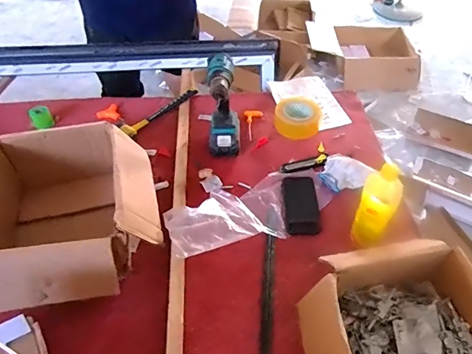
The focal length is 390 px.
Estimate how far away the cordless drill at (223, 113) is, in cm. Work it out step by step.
Edges: (221, 53), (225, 156)
Actual size ≈ 24.8 cm
Size in the image = √((225 − 221)² + (156 − 53)²) = 103 px
Depth = focal length × actual size / size in the image = 390 × 24.8 / 103 = 93.9 cm
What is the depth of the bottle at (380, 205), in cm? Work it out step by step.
Edges: (393, 162), (364, 248)
Actual size ≈ 18.1 cm
Size in the image = √((393 − 364)² + (248 − 162)²) = 91 px
Depth = focal length × actual size / size in the image = 390 × 18.1 / 91 = 77.6 cm
